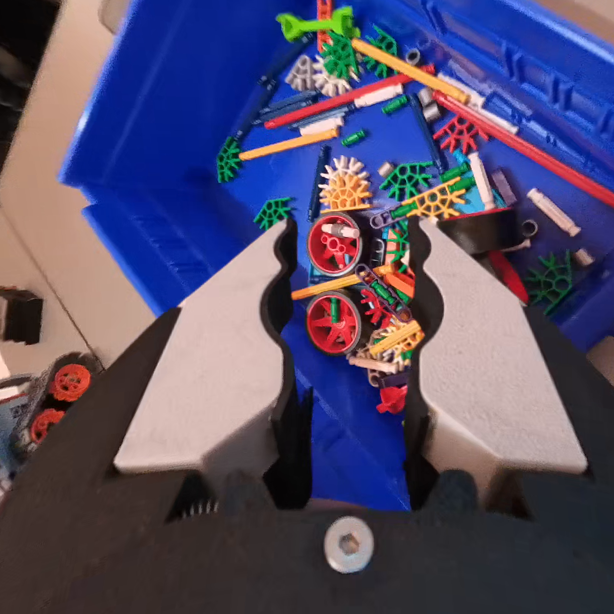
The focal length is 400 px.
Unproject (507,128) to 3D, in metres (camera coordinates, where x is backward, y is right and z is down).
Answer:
(-0.203, 0.112, -0.100)

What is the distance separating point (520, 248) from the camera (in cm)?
21.0

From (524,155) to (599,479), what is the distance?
20.0 centimetres

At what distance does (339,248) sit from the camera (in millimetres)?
257

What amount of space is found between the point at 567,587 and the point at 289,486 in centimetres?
16.1

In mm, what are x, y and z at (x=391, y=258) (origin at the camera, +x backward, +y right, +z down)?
(-247, 55, -33)

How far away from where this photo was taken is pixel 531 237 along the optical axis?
20.9 cm

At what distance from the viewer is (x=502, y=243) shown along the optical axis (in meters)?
0.184

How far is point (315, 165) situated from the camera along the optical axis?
0.282 metres

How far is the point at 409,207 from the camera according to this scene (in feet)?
0.776

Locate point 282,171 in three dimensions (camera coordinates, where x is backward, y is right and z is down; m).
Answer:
(-0.298, -0.016, -0.105)

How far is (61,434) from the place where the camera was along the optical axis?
0.074 meters

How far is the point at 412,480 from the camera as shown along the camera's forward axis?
0.734ft

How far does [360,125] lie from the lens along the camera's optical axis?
25.9 cm
